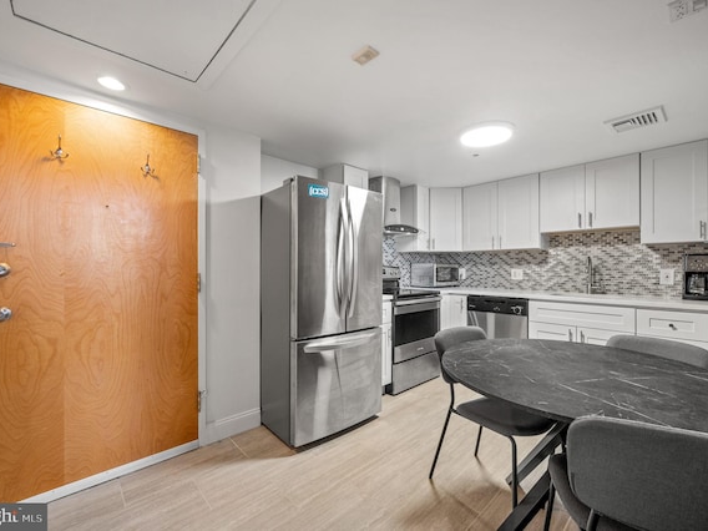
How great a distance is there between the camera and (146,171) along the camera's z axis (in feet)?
6.80

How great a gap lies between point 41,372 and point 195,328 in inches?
30.5

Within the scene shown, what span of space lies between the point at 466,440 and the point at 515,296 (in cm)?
177

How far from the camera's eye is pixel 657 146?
2.74 metres

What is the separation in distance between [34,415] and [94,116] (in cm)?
171

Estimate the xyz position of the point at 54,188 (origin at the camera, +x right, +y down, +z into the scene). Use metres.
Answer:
(-1.67, -0.43, 1.79)

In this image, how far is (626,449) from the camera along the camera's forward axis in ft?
2.43

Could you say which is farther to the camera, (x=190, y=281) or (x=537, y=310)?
(x=537, y=310)

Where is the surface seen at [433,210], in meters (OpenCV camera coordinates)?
(1.09, -0.76, 4.26)

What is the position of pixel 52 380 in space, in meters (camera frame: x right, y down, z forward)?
(-1.65, 0.63, 1.76)

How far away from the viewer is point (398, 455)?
208cm

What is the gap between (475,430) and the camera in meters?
2.34

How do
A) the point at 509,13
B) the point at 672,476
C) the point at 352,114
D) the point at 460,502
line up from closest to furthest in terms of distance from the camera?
the point at 672,476, the point at 509,13, the point at 460,502, the point at 352,114

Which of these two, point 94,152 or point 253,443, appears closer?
point 94,152

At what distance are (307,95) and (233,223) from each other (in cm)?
109

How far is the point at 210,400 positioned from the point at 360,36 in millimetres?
2462

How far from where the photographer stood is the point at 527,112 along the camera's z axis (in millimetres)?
2147

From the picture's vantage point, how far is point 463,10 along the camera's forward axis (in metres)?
1.29

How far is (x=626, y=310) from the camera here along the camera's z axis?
8.77 ft

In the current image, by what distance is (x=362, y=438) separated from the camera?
2.32 m

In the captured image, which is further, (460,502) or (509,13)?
(460,502)

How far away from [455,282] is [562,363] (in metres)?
2.96

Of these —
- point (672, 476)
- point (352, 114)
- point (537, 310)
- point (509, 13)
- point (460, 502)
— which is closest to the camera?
point (672, 476)
